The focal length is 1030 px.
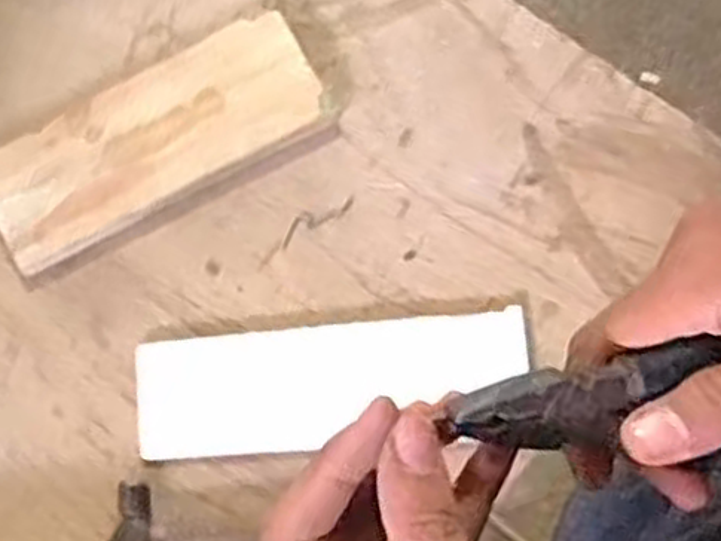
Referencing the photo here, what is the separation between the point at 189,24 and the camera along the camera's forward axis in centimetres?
68.4

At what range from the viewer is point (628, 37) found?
4.804 ft

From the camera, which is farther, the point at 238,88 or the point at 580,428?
the point at 238,88

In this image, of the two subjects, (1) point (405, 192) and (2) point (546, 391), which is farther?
(1) point (405, 192)

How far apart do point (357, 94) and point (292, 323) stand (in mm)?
155

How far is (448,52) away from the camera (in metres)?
0.674

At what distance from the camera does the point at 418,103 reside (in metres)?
0.669

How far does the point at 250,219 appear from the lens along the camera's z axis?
25.68 inches

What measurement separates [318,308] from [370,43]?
0.586 ft

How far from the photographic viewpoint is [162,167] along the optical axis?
2.107 ft

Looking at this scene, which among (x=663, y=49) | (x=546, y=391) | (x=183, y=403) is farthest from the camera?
(x=663, y=49)

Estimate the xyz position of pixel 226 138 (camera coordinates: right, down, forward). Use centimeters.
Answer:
(-8.5, -8.3, 64.9)

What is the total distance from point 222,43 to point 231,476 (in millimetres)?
275

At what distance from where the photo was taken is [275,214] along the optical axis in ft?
2.145

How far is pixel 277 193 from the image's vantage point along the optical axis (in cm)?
65.6

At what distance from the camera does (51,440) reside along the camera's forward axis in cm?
62.6

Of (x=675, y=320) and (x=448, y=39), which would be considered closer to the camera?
(x=675, y=320)

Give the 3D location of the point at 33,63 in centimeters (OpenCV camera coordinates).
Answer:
(-21.9, -13.8, 67.8)

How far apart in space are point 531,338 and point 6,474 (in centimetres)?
33.4

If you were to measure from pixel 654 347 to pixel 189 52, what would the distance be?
42.7 centimetres

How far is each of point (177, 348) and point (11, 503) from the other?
5.50 inches

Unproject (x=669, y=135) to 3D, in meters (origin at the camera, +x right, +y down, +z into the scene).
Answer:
(0.194, -0.084, 0.663)

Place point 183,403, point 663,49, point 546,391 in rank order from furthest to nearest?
point 663,49, point 183,403, point 546,391
